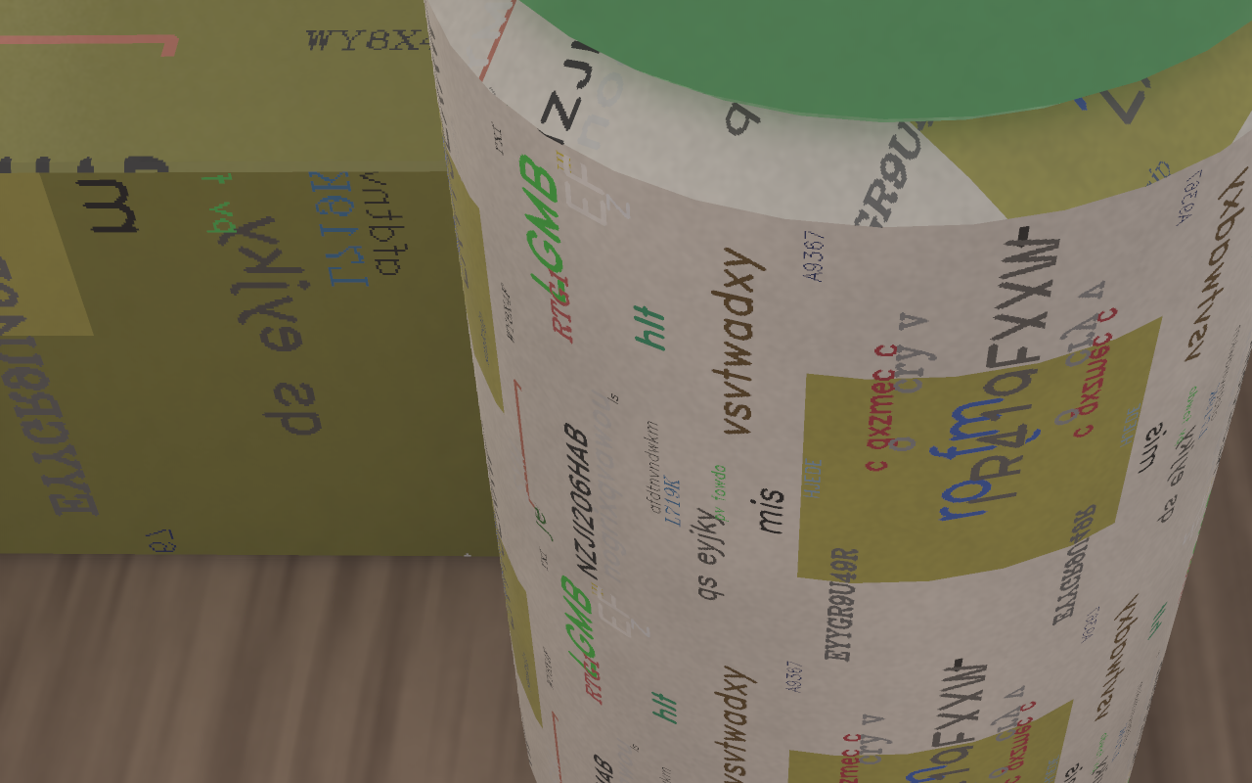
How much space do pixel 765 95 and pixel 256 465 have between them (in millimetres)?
133

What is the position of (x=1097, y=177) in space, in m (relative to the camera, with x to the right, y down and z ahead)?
(0.032, -0.015, 0.137)

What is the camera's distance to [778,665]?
177 mm

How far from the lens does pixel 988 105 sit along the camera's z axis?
0.13 m

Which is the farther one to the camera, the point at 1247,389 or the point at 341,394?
the point at 1247,389

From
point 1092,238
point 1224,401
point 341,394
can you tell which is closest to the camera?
point 1092,238

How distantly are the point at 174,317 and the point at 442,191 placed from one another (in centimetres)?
3.8

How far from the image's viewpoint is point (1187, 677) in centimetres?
25.0

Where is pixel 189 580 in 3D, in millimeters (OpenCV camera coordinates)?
(-57, 25, 265)

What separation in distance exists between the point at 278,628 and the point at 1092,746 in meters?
0.11

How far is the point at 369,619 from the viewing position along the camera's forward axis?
0.26 meters

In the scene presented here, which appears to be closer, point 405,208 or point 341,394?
point 405,208

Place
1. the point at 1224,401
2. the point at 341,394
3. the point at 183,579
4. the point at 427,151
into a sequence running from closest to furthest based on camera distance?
the point at 1224,401 → the point at 427,151 → the point at 341,394 → the point at 183,579

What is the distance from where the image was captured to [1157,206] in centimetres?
14.1

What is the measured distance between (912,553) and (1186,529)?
0.117ft

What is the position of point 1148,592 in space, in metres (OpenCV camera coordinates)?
(0.048, 0.018, 0.185)

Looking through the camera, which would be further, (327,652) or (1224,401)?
(327,652)

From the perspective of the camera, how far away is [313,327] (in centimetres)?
23.3

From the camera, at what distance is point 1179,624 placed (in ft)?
0.84

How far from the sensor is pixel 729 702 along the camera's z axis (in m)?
0.18

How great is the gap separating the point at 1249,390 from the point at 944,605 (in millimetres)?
128

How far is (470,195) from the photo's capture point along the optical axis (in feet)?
0.53

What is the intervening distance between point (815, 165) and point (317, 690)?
13.7cm
